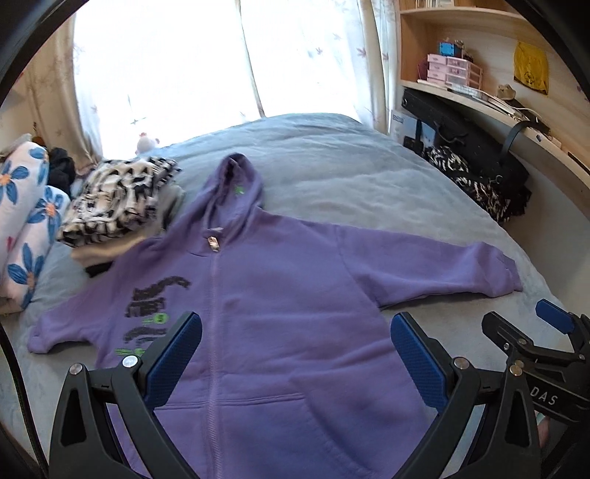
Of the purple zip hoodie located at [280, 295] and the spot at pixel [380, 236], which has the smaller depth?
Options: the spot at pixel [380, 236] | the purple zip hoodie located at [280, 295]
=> the purple zip hoodie located at [280, 295]
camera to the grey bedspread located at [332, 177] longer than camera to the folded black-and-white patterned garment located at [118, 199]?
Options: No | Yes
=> Yes
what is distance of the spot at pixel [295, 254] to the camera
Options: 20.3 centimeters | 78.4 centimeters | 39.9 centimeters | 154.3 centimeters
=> 39.9 centimeters
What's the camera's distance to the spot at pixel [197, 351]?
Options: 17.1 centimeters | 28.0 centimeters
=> 28.0 centimeters
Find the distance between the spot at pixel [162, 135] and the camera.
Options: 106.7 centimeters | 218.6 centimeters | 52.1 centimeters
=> 106.7 centimeters
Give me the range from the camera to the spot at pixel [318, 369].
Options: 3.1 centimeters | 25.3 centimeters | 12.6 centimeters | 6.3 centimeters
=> 25.3 centimeters
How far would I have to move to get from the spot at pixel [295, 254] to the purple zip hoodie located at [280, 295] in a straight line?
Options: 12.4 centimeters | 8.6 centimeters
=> 8.6 centimeters
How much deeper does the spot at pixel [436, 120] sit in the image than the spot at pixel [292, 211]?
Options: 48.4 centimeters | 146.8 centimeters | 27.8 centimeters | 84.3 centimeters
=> 27.8 centimeters
